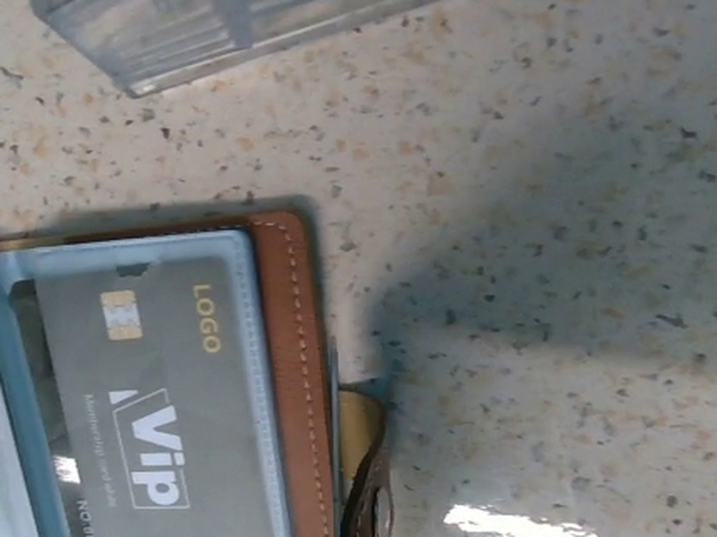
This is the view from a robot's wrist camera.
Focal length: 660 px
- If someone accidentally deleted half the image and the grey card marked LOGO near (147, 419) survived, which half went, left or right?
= right
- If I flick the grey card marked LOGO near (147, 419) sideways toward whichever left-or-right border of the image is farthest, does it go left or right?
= right
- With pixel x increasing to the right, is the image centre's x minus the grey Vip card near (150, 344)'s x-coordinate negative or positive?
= positive
